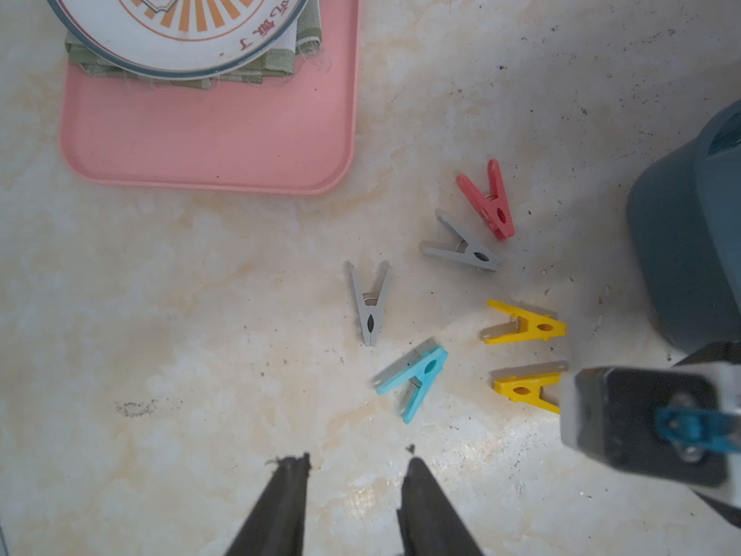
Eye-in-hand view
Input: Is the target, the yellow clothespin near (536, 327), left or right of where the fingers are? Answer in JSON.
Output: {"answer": "right"}
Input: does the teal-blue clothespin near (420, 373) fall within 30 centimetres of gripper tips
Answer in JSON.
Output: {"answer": true}
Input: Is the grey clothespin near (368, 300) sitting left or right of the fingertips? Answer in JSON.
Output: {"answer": "right"}
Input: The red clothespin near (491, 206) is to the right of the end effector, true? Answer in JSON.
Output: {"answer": true}
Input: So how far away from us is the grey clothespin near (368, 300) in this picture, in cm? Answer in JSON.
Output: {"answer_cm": 24.0}
